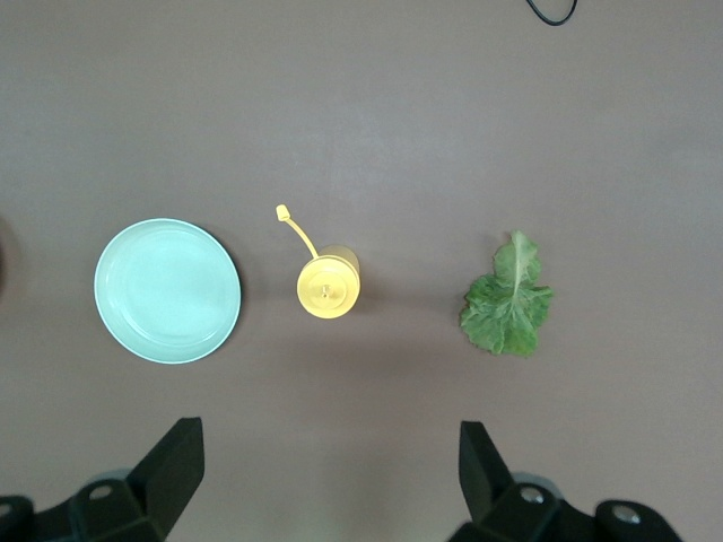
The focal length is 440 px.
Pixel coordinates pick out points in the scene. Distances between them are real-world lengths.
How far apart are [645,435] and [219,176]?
69.9 cm

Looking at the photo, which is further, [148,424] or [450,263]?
[148,424]

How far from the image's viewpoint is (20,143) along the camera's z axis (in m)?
0.58

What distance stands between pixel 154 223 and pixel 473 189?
424mm

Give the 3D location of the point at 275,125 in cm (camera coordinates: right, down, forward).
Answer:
(-11.7, -19.3, 57.2)

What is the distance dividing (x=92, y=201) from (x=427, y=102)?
18.50 inches

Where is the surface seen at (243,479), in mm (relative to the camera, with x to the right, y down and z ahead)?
(-180, 307, 645)

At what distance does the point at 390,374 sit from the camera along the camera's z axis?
2.023ft

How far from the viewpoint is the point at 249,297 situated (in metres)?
0.60

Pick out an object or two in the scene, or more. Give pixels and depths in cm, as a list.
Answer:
- yellow squeeze bottle [328,283]: 43.2 cm
- pale green plate [166,291]: 60.0 cm
- green lettuce leaf [507,305]: 58.2 cm

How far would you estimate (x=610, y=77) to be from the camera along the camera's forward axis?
1.818 feet

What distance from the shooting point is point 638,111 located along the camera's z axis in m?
0.56

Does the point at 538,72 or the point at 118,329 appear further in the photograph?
the point at 118,329

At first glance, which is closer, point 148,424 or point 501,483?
point 501,483

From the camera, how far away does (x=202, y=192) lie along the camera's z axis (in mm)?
586

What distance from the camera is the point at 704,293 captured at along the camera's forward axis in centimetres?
59.1

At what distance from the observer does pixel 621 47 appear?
1.800 ft

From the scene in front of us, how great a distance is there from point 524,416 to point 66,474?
685 millimetres
